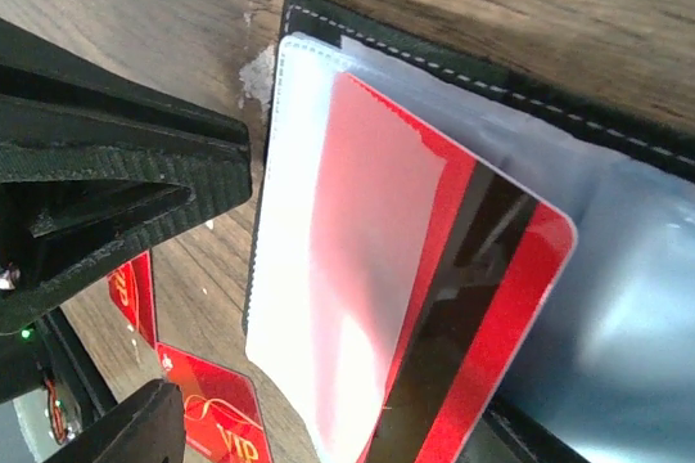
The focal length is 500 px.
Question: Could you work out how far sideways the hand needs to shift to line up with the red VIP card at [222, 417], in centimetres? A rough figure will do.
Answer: left by 4

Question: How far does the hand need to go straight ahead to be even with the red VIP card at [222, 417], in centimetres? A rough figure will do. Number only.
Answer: 8

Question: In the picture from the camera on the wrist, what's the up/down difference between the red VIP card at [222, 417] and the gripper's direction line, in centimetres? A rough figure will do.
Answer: down by 9

